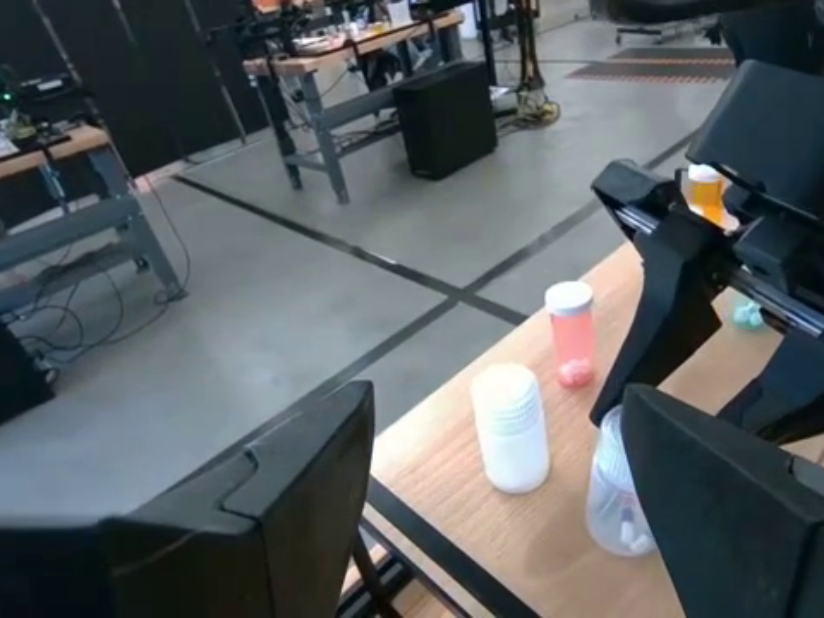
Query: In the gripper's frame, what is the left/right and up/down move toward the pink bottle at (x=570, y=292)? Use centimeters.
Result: 5 centimeters right / 4 centimeters down
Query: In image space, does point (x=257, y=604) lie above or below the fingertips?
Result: below
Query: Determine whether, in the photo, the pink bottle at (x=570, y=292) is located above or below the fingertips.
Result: above
